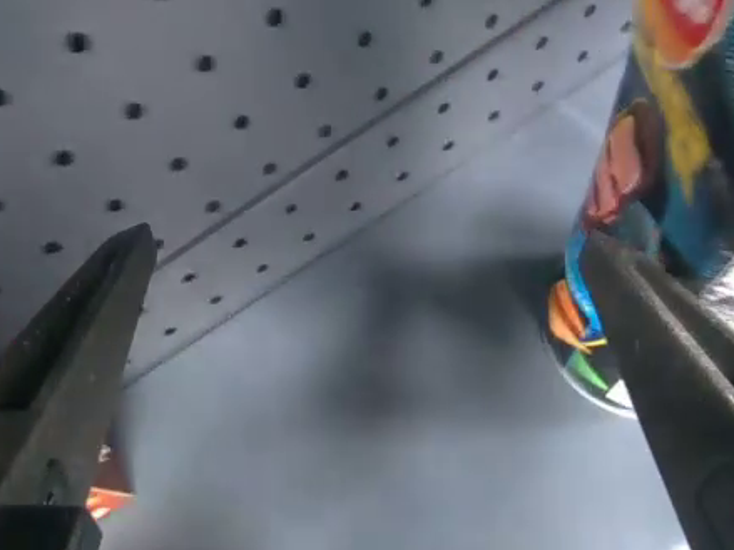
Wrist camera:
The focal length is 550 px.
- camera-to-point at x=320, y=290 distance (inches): 9.6
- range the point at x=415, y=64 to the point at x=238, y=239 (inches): 3.7
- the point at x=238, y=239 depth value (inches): 8.6
